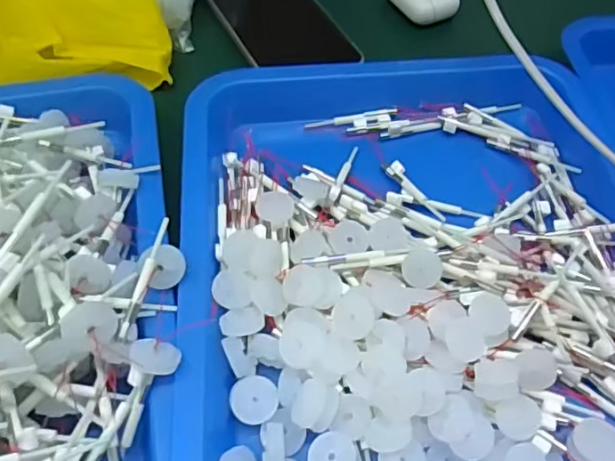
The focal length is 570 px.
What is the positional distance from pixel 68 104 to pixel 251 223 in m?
0.144

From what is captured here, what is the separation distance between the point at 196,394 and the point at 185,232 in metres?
0.088

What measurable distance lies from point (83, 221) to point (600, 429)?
0.885 feet

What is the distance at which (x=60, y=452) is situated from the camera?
238mm

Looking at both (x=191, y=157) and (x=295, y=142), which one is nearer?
(x=191, y=157)

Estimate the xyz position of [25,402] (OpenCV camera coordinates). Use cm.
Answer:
(-12.0, 7.4, 26.5)

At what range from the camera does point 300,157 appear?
0.370 meters

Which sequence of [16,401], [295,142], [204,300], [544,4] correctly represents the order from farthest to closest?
[544,4], [295,142], [204,300], [16,401]

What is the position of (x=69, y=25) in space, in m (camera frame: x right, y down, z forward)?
(-0.160, -0.140, 0.412)

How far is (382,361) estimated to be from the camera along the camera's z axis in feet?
0.873

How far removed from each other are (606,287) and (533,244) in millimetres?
46

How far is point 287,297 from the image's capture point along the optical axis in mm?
295

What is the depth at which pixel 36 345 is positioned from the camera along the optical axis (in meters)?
0.250

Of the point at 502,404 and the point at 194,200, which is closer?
the point at 502,404

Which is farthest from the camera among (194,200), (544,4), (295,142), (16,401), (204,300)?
(544,4)

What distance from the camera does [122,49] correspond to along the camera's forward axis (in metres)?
0.414

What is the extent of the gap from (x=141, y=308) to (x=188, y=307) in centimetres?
2.1

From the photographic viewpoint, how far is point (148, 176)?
33.2 cm

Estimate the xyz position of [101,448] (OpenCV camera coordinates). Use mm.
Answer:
(-86, 92, 257)

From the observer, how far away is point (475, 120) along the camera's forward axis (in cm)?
38.0

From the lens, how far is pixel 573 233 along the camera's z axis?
31.4 centimetres

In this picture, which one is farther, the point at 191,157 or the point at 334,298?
the point at 191,157
